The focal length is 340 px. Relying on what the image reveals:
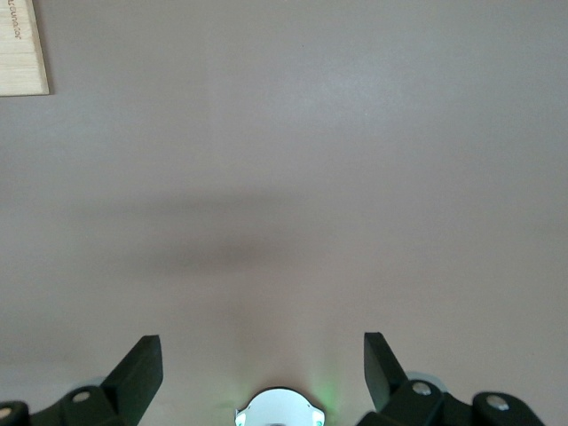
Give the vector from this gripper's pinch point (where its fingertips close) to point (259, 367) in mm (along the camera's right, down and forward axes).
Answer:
(-45, 260, 549)

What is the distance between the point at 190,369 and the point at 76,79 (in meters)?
0.598

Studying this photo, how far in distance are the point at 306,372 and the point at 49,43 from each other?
0.775 meters

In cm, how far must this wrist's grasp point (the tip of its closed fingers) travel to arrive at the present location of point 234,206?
48.5

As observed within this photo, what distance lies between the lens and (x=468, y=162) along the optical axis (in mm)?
608

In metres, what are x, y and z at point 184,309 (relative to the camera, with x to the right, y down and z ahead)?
(-0.204, 0.190, 0.686)

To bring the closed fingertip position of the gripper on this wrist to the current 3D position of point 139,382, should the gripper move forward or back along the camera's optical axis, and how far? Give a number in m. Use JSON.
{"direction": "back", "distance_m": 0.037}

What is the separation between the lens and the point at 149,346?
0.453 ft

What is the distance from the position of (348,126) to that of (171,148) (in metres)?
0.316

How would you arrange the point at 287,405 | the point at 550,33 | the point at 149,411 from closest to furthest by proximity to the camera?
the point at 550,33 → the point at 287,405 → the point at 149,411

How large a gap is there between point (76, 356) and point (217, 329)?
311 millimetres

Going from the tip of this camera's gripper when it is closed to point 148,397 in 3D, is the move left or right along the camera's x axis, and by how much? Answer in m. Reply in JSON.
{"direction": "left", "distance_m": 0.043}

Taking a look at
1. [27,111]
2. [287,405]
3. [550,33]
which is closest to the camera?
[550,33]

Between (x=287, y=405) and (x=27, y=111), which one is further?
(x=287, y=405)

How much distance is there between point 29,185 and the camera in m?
0.636

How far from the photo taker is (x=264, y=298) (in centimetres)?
67.7

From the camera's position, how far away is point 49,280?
678mm

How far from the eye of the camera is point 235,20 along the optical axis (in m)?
0.564

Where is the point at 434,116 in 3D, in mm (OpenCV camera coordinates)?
(256, -169, 591)

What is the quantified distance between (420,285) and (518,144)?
30.8cm

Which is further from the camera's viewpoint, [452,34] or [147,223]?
[147,223]

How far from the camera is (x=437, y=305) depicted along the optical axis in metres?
0.672

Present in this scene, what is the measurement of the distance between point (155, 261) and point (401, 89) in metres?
0.549

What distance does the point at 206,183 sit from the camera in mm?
627

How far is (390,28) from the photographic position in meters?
0.561

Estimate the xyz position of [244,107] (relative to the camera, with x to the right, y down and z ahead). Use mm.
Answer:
(-72, -185, 596)

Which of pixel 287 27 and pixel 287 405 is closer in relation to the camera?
pixel 287 27
